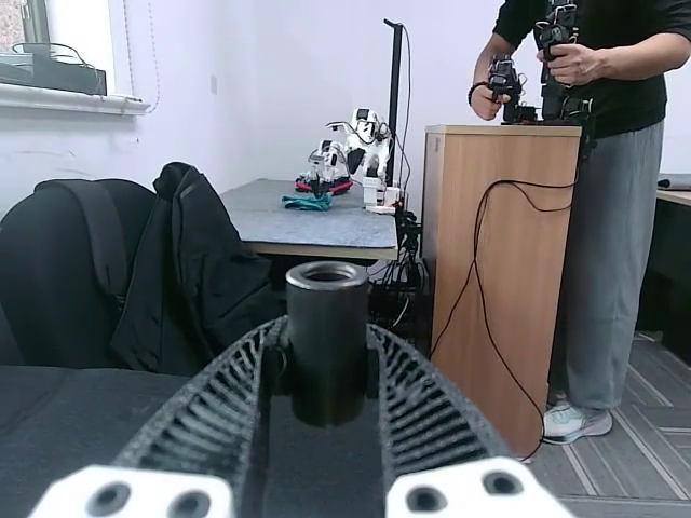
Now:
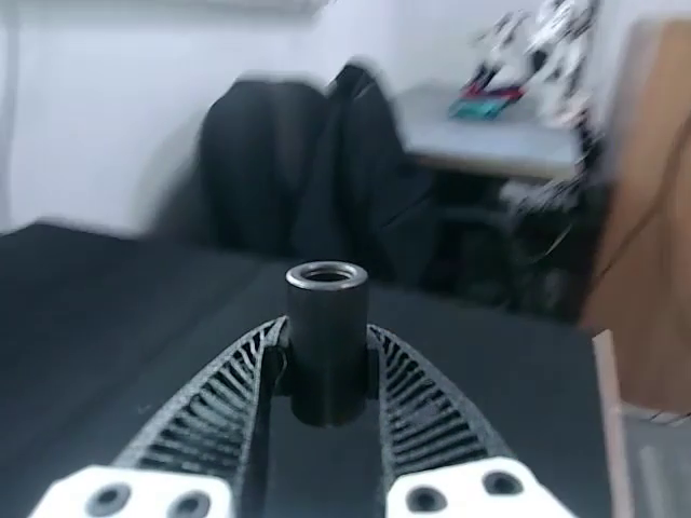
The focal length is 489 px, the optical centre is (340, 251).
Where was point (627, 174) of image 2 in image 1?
[441, 250]
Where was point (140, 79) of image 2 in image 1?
out of view
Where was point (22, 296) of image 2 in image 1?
out of view
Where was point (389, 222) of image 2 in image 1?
[226, 313]
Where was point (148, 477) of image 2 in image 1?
on the gripper
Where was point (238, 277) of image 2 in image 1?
[42, 392]
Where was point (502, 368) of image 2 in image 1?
[327, 444]
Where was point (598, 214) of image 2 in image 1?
[425, 287]
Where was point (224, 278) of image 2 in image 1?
[25, 395]
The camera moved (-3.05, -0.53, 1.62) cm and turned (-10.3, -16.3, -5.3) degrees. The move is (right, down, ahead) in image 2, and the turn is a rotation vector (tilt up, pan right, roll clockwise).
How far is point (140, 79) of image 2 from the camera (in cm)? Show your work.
Same point in image 1: out of view, so can't triangulate
Estimated depth ≈ 71.3 cm
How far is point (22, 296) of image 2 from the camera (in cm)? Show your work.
Same point in image 1: out of view, so can't triangulate
Estimated depth ≈ 42.1 cm
